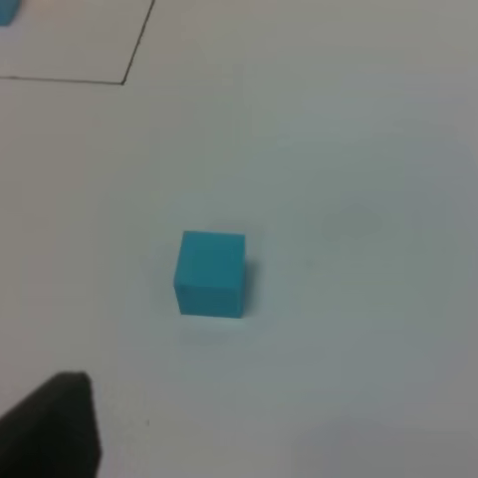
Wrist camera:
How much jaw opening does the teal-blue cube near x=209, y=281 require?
My estimate is 4.2 cm.
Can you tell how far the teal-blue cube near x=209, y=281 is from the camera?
37.1 cm from the camera.
